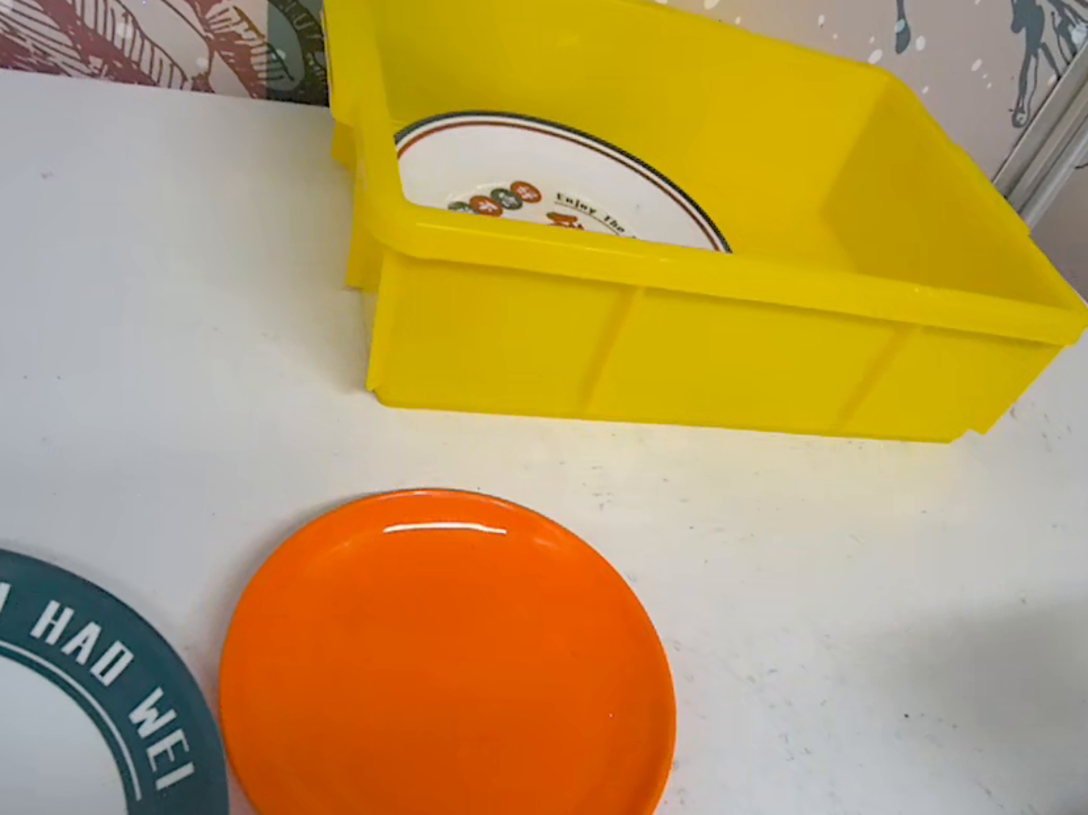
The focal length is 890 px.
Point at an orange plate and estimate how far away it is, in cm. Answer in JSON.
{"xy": [446, 671], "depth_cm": 31.0}
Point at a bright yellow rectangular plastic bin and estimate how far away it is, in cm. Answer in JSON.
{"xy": [883, 310], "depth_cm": 40.2}
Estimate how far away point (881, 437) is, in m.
0.50
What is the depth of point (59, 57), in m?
0.46
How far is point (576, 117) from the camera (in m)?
0.54
